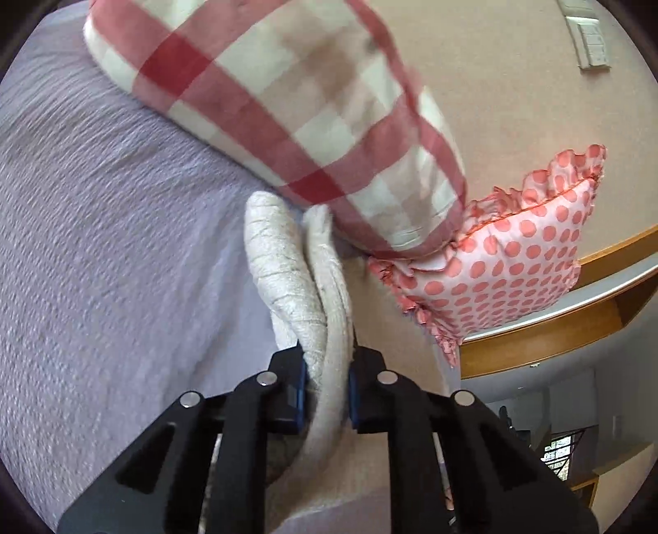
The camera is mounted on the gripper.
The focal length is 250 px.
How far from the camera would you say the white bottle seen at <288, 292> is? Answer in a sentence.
This image doesn't seem to have a white bottle in it.
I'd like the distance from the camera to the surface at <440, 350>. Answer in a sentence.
The depth of the surface at <440, 350> is 52.8 centimeters.
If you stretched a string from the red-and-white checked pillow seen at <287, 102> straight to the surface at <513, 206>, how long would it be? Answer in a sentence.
The vector from the red-and-white checked pillow seen at <287, 102> to the surface at <513, 206> has a length of 31.7 centimeters.
